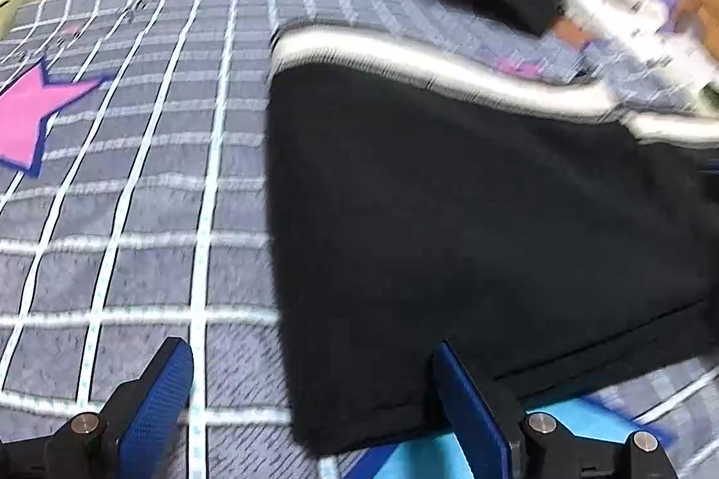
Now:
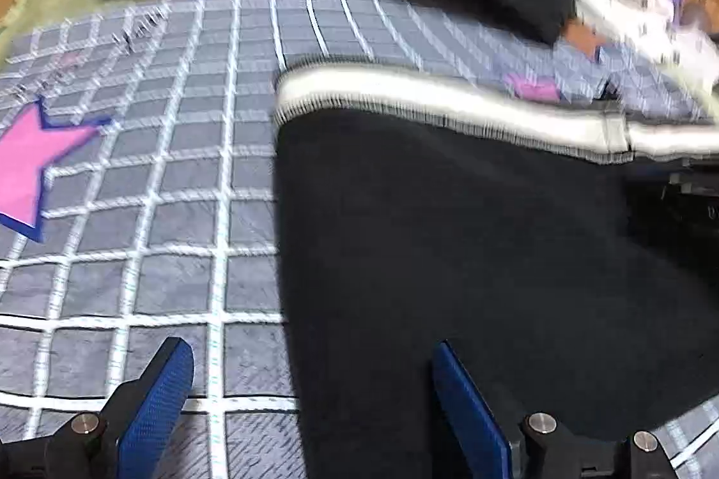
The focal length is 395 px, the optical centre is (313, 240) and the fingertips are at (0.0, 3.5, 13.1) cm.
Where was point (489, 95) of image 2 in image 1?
[473, 66]
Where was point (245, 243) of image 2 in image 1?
[235, 176]
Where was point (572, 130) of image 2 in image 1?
[555, 100]
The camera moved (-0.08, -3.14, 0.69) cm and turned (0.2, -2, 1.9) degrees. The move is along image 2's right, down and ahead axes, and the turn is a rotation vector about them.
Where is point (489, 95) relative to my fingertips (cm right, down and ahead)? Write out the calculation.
In image 1: (473, 66)
Lens distortion: too large to triangulate
Depth by eye: about 23.2 cm
Right of the camera: about 11.7 cm
Down from the camera: about -9.7 cm
From the fingertips = (right, down, depth) - fingertips = (11.7, -9.7, 23.2) - (0.0, 3.5, 13.1) = (11.7, -13.2, 10.1) cm
Is that point where the fingertips would close? no
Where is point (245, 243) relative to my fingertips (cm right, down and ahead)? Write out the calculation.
In image 1: (235, 176)
Lens distortion: small
Without the rotation = (235, 176) rotated by (-0.2, 2, -1.9) degrees = (247, 180)
Parallax in y = 180 - 243 = -63 px
Pixels from centre = 180 - 240 = -60 px
Depth = (focal length * move down - pixels from centre * move ahead) / parallax = (395 * (-3.14) - (-60) * 0.69) / (-63) = (-1240.3 - (-41.4)) / (-63) = -1198.9 / (-63) = 19.0 cm
Right of the camera = (x - centre x) * depth / focal length = (245 - 313) * 19.0 / 395 = -3.3 cm
Down from the camera = (y - centre y) * depth / focal length = (243 - 240) * 19.0 / 395 = 0.1 cm
From the fingertips = (right, down, depth) - fingertips = (-3.3, 0.1, 19.0) - (0.0, 3.5, 13.1) = (-3.3, -3.4, 5.9) cm
Is that point where the fingertips would close? no
